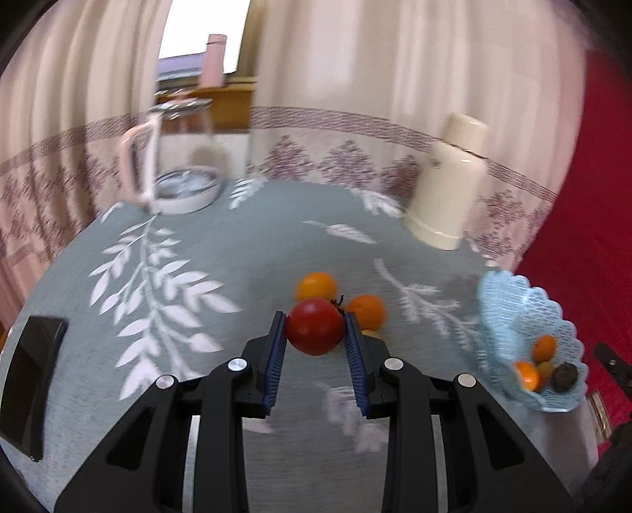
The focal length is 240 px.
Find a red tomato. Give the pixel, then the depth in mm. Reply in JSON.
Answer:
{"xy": [315, 326], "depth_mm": 108}

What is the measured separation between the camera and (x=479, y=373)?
0.192 meters

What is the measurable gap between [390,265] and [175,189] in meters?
0.365

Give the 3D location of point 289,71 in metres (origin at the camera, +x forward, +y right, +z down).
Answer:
(0.410, -0.053, -0.406)

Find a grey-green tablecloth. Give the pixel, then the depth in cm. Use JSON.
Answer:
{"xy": [221, 253], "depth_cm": 29.2}

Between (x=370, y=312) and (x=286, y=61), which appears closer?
(x=370, y=312)

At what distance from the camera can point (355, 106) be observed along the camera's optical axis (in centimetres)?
48.0

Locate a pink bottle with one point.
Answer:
(215, 59)

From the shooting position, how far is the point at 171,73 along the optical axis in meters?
0.487

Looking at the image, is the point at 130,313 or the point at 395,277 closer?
the point at 130,313

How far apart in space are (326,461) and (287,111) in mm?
592

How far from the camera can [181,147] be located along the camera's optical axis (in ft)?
1.396

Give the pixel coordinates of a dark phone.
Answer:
(32, 383)

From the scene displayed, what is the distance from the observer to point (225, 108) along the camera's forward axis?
1.571 ft

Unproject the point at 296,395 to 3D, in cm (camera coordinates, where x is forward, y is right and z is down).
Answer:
(16.8, -1.4, 10.7)

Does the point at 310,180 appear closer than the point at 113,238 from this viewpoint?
No

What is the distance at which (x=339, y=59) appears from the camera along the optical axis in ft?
1.362

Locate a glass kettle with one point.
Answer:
(174,158)

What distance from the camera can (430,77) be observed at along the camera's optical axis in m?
0.435

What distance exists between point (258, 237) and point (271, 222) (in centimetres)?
4.6

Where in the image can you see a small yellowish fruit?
(370, 332)

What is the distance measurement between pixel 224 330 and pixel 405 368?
177 millimetres

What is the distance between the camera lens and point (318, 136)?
1.730 ft
